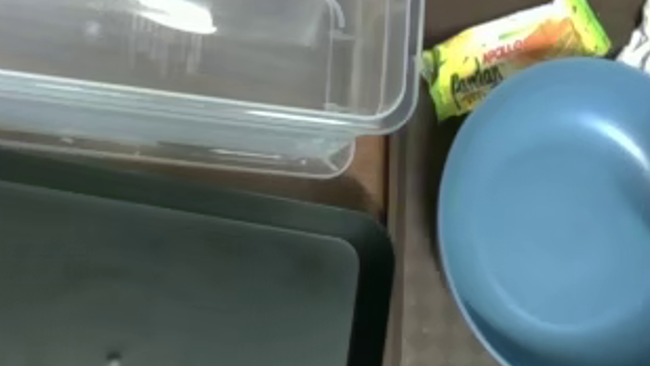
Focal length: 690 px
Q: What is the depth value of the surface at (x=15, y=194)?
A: About 36.7 centimetres
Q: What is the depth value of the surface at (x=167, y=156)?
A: About 38.5 centimetres
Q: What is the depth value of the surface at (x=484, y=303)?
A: About 38.8 centimetres
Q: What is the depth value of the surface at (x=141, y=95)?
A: About 29.0 centimetres
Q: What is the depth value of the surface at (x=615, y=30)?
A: About 46.0 centimetres
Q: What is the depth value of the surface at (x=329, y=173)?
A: About 40.2 centimetres
